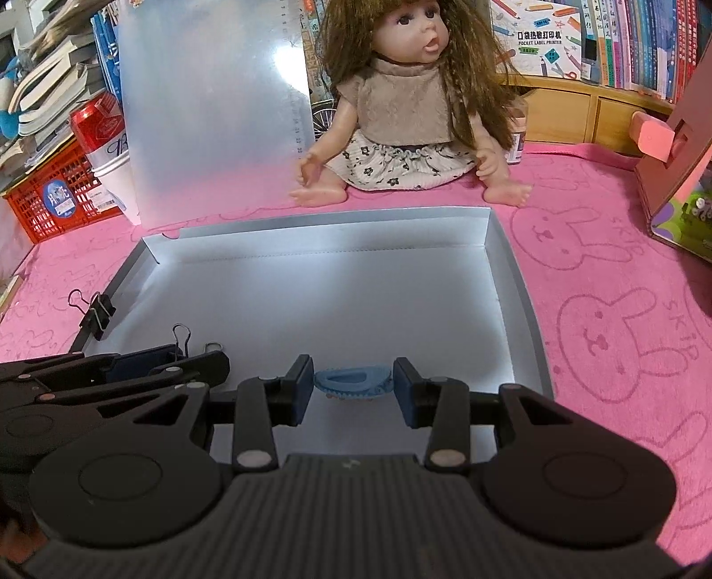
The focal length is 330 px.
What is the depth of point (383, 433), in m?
0.151
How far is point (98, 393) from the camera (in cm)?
8.8
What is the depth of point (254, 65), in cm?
27.5
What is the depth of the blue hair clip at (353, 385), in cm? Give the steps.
Physical span ~ 1.6 cm
Endpoints: (352, 367), (355, 399)
Span in pixels = sqrt((355 - 352)**2 + (399 - 367)**2) = 32 px
Distance = focal length * physical span / span in pixels = 330 * 1.6 / 32 = 16.5 cm
